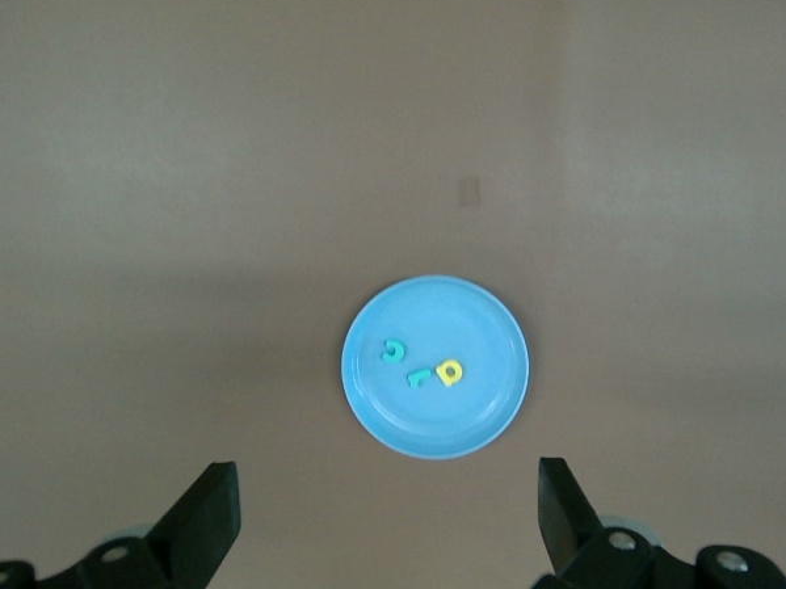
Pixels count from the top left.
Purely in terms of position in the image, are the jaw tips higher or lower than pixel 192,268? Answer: Lower.
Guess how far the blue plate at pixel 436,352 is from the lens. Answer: Approx. 55.8 cm.
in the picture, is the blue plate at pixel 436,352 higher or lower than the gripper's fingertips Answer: Higher.
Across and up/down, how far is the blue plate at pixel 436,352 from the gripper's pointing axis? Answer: 2.3 cm to the right; 5.1 cm down.
